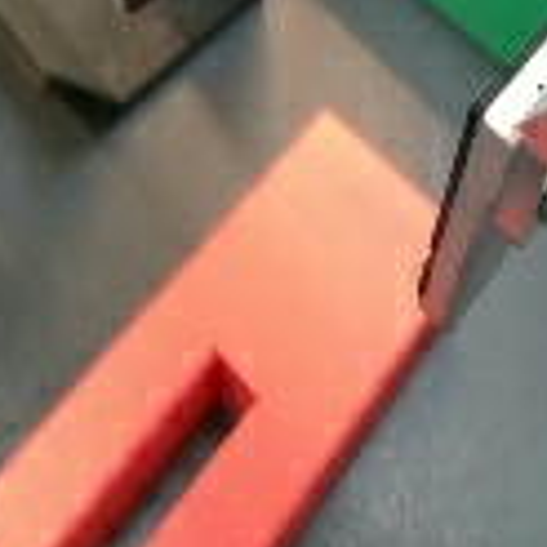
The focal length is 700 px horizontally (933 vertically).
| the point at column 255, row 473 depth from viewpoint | 187 mm |
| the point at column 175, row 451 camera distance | 211 mm |
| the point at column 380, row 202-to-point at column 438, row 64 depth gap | 60 mm |
